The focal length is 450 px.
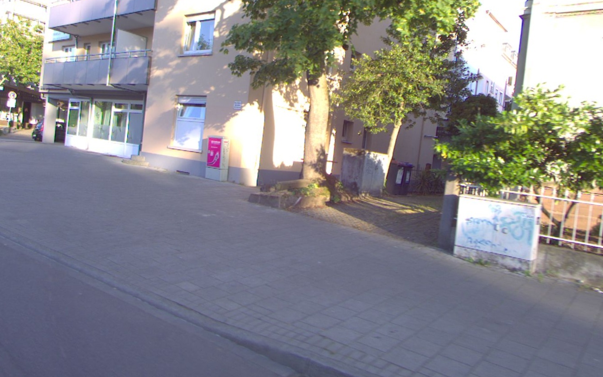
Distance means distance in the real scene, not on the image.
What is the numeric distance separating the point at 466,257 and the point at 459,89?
24.3 feet

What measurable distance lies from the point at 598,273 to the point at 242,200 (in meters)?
7.12

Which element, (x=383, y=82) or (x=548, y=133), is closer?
(x=548, y=133)

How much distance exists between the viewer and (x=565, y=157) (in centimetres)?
708

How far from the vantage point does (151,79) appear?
55.9 feet

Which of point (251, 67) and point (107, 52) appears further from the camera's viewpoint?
point (107, 52)

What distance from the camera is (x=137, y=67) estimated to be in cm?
1742

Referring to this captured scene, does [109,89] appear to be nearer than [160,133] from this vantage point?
No

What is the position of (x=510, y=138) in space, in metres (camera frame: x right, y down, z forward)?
(3.26, -0.75, 6.85)

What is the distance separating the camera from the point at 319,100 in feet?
36.8

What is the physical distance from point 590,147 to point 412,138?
16.8m

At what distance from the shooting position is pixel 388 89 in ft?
41.6

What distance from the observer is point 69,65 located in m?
21.0

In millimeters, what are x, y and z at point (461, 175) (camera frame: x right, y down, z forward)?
(2667, -211, 7376)

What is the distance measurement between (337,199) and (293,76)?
323 centimetres

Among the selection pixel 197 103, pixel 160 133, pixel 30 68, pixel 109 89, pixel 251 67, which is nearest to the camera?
pixel 251 67

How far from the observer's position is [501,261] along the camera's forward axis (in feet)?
21.6

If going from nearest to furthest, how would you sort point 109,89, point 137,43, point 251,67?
1. point 251,67
2. point 137,43
3. point 109,89

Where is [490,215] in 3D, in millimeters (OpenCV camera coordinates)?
(2859, 389, 6709)

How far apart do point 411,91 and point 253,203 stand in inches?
216

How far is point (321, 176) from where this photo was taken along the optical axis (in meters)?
11.4

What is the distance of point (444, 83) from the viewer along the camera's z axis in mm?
12030

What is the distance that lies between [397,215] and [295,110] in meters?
6.52
